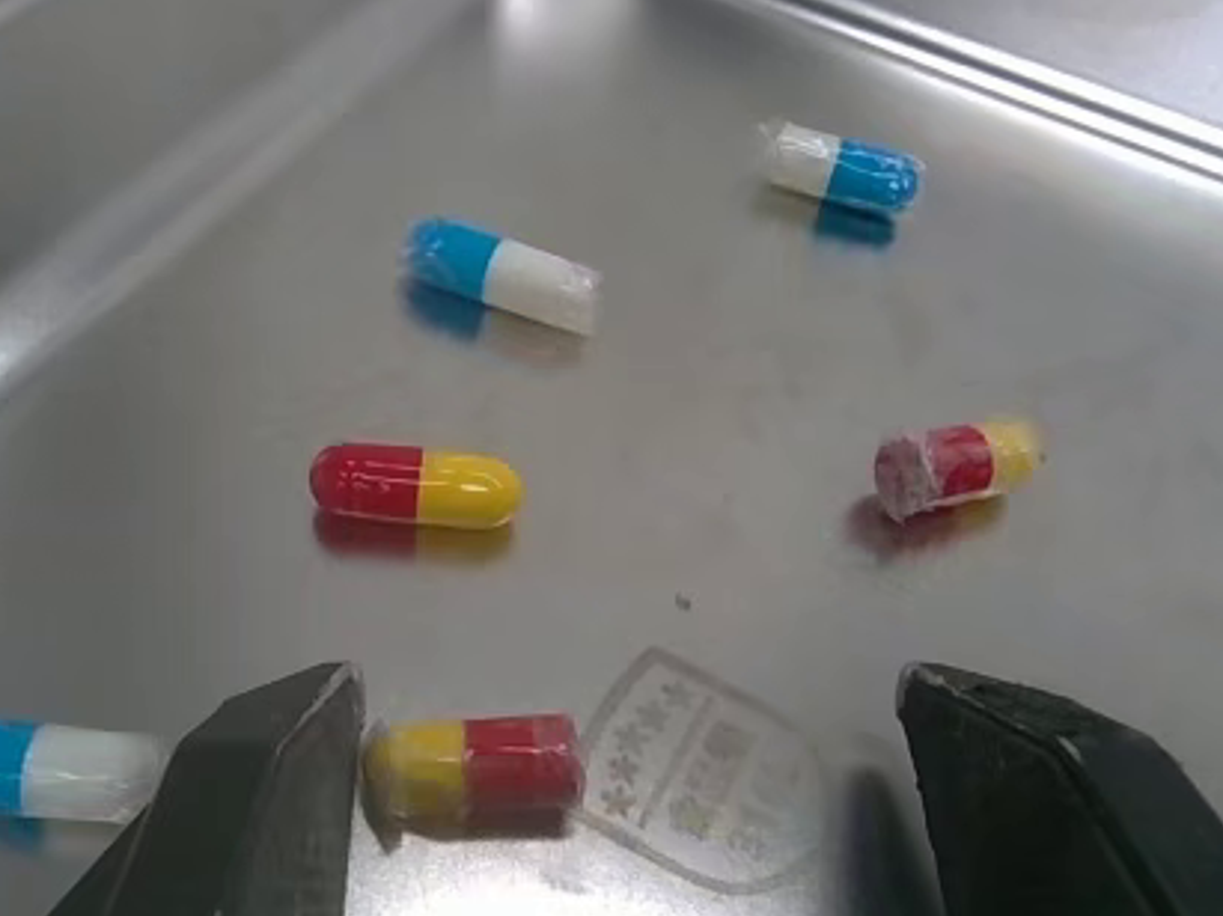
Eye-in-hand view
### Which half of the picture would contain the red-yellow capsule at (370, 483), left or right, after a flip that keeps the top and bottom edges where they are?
right

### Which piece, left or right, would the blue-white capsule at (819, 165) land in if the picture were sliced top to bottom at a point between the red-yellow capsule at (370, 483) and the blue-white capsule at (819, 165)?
right

